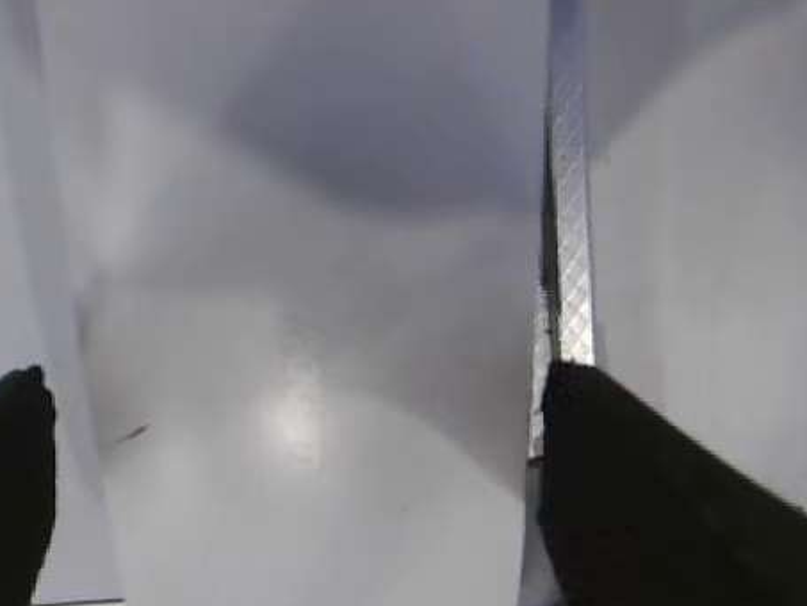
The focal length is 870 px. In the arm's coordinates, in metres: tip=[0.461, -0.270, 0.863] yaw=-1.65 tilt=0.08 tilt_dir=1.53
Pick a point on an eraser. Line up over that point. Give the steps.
Eraser: at (293, 271)
Going straight down, the gripper lands at: (293, 420)
Gap right in the image ~ 0.000 m
Gap up in the image ~ 0.022 m
Image right, in the arm's axes = (cos(yaw), sin(yaw)) = (cos(-1.65), sin(-1.65)) = (-0.079, -0.997)
Image up, in the arm's axes = (-sin(yaw), cos(yaw)) = (0.997, -0.079)
Move = gap right * image right + gap up * image up = 0.000 * (-0.079, -0.997) + 0.022 * (0.997, -0.079) = (0.022, -0.002) m
Goal = tip + move = (0.461, -0.270) + (0.022, -0.002) = (0.483, -0.272) m
Length of the move = sqrt(0.022**2 + (-0.002)**2) = 0.022 m
Lined up to begin with (within 0.02 m)? 0.022 >= 0.02, so no
